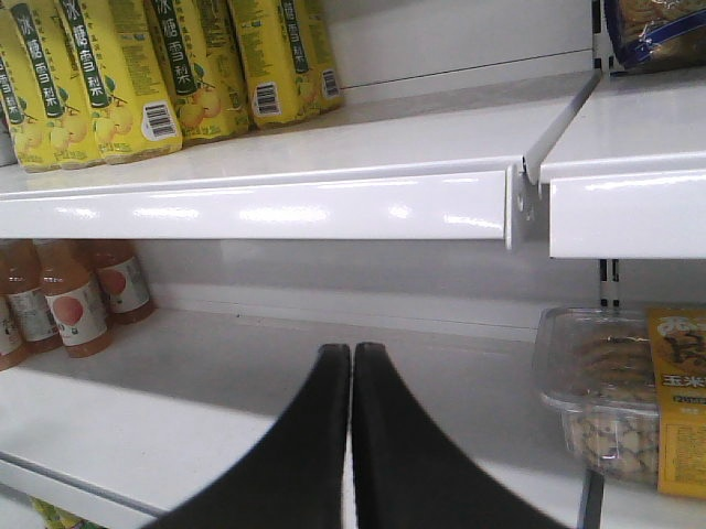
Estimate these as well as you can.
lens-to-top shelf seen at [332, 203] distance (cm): 26
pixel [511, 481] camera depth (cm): 45
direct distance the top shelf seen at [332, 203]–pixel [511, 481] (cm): 32
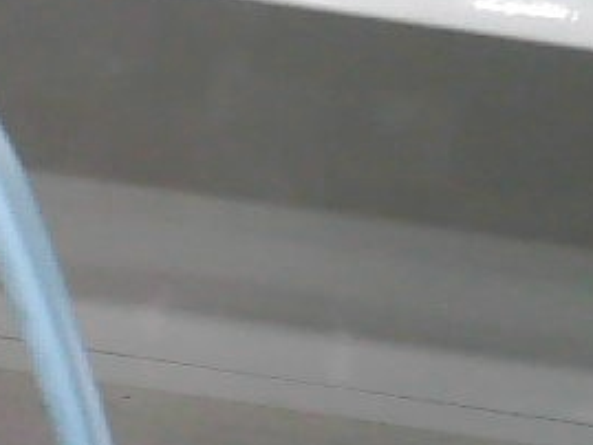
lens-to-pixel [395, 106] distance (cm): 59
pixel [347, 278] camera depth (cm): 65
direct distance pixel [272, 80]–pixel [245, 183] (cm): 6
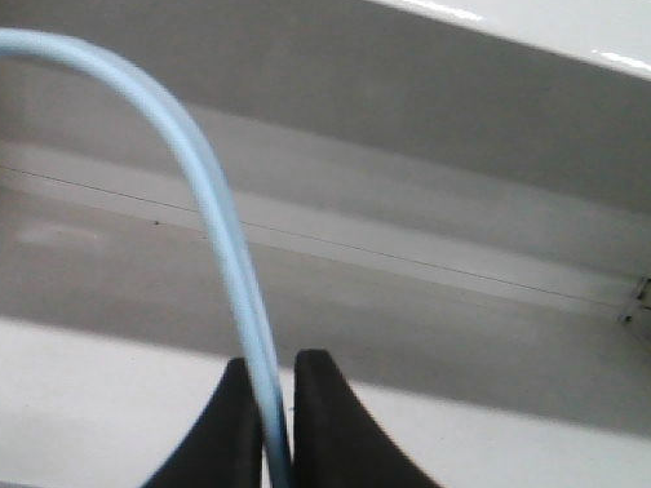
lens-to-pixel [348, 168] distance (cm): 62
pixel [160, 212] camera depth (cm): 60
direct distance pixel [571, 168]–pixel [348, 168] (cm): 22
